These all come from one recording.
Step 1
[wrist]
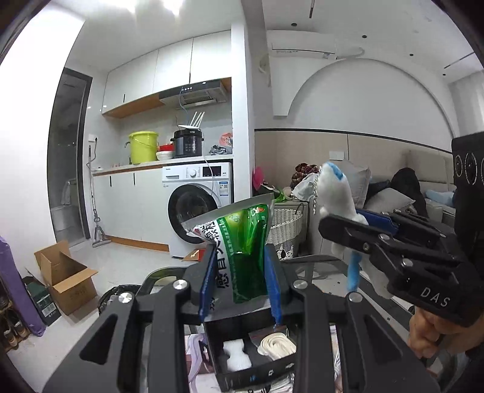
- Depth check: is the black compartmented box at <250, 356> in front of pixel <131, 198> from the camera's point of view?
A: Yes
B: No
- A
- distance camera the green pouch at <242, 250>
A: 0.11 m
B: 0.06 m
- A
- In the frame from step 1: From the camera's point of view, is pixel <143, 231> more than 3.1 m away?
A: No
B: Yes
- A
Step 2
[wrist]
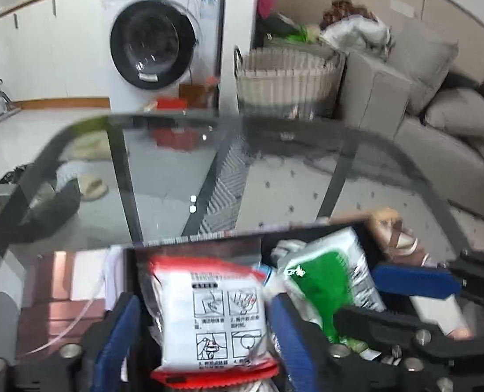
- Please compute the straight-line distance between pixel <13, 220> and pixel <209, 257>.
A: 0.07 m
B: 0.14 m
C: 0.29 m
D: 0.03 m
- C
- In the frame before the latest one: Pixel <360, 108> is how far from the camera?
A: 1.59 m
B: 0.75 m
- A
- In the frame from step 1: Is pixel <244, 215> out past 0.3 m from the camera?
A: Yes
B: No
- B
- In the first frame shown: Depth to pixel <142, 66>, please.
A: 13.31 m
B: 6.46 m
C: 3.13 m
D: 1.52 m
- D
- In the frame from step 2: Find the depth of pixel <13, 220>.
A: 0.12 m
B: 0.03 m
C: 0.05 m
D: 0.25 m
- D
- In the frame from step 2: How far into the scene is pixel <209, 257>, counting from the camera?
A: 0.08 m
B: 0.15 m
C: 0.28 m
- B
